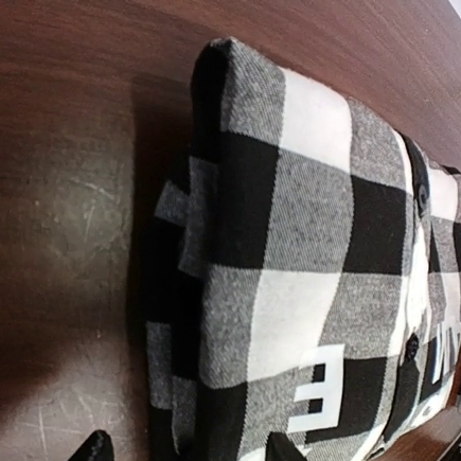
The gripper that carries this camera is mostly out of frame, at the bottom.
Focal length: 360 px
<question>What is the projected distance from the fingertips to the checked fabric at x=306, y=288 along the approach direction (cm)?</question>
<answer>4.0 cm</answer>
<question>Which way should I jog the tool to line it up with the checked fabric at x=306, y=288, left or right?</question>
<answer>Right</answer>
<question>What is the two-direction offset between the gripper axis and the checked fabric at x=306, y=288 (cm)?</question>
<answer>Right: 4.0 cm / up: 3.1 cm</answer>
